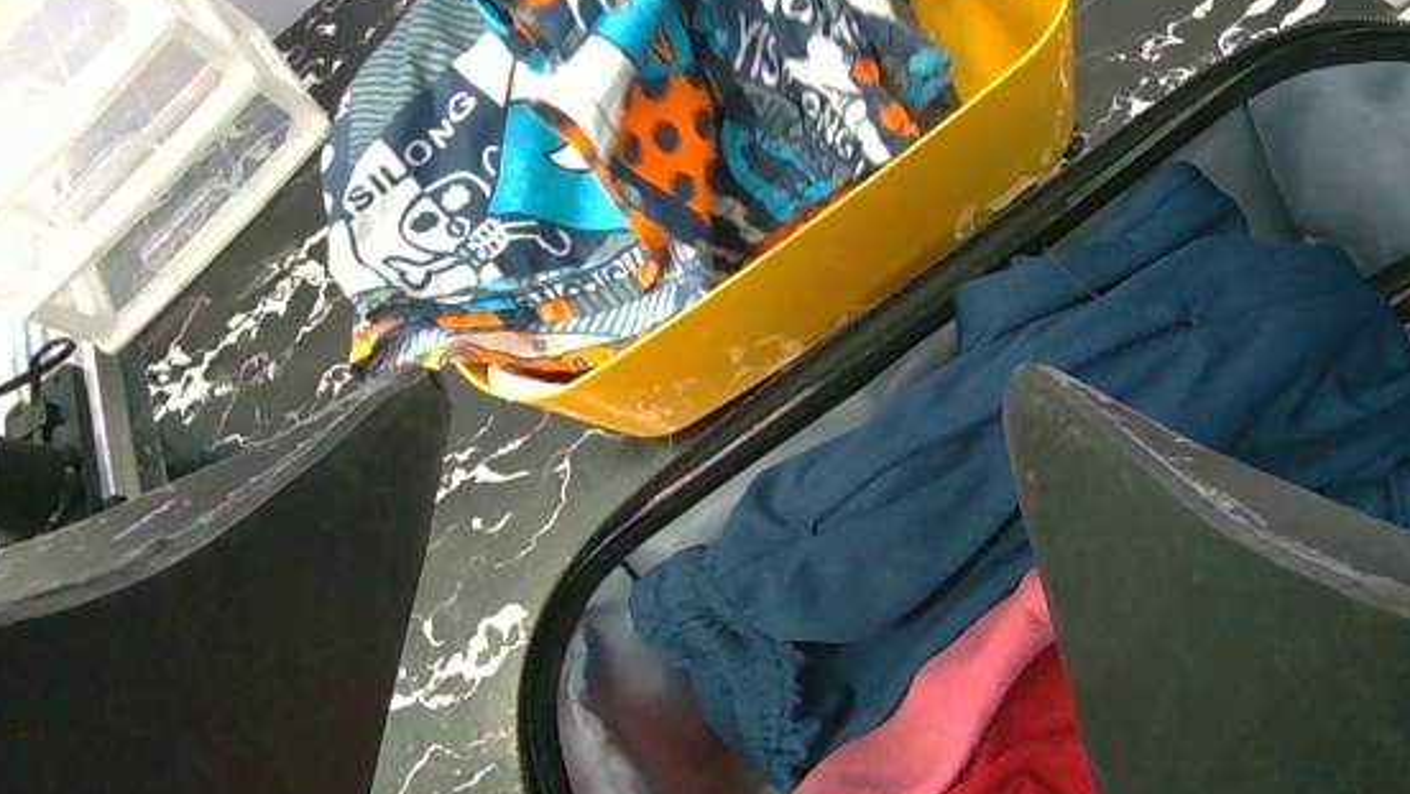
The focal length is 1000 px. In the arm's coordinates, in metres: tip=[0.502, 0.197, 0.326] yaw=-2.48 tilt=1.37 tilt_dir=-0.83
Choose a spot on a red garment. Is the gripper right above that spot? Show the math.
Red garment: at (982, 787)
Going straight down, the gripper lands at: (976, 604)
Gap right in the image ≈ -0.003 m
Gap up in the image ≈ -0.053 m
Image right, in the arm's axes = (cos(yaw), sin(yaw)) = (cos(-2.48), sin(-2.48)) = (-0.789, -0.614)
Image up, in the arm's axes = (-sin(yaw), cos(yaw)) = (0.614, -0.789)
Move = gap right × image right + gap up × image up = -0.003 × (-0.789, -0.614) + (-0.053) × (0.614, -0.789) = (-0.030, 0.044) m
New position = tip + move = (0.502, 0.197) + (-0.030, 0.044) = (0.472, 0.241) m
Length of the move = √((-0.030)² + 0.044²) = 0.053 m
Lined up (within 0.02 m)? 0.053 ≥ 0.02, so no
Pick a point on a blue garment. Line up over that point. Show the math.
Blue garment: at (1132, 379)
Going straight down, the gripper lands at: (976, 604)
Gap right in the image ≈ 0.059 m
Gap up in the image ≈ 0.058 m
Image right, in the arm's axes = (cos(yaw), sin(yaw)) = (cos(-2.48), sin(-2.48)) = (-0.789, -0.614)
Image up, in the arm's axes = (-sin(yaw), cos(yaw)) = (0.614, -0.789)
Move = gap right × image right + gap up × image up = 0.059 × (-0.789, -0.614) + 0.058 × (0.614, -0.789) = (-0.011, -0.082) m
New position = tip + move = (0.502, 0.197) + (-0.011, -0.082) = (0.491, 0.115) m
Length of the move = √((-0.011)² + (-0.082)²) = 0.083 m
Already lined up (within 0.02 m)? 0.083 ≥ 0.02, so no
